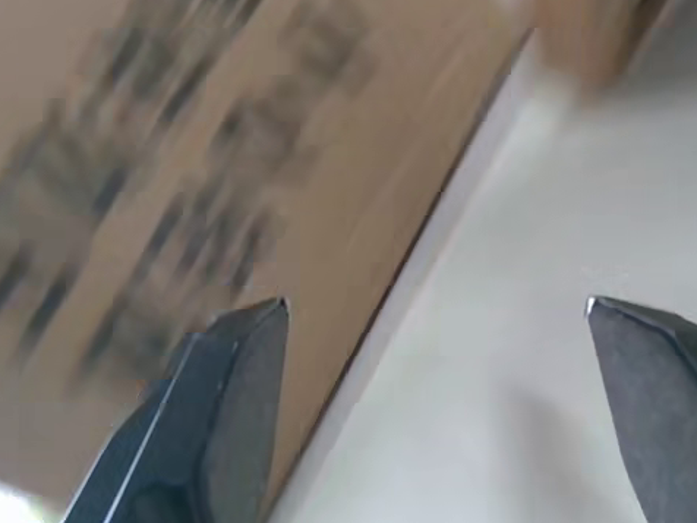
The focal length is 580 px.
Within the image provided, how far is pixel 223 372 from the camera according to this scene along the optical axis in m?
0.071

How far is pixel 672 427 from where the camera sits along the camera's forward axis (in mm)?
72

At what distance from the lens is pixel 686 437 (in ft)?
0.225

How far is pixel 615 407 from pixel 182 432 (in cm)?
6.6

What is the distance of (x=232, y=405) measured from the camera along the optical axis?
70mm

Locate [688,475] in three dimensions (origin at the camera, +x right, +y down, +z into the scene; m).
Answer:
(0.043, 0.027, 0.068)

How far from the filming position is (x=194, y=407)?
0.067 meters

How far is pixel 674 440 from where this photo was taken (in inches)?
2.81

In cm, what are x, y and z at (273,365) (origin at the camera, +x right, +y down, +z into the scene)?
(-1.2, 1.6, 9.1)

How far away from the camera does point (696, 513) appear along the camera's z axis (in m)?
0.066

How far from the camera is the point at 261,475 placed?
0.079 meters

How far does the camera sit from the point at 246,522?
2.85 inches

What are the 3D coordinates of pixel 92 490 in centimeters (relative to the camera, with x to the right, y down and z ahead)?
(-2.7, 2.4, 6.2)
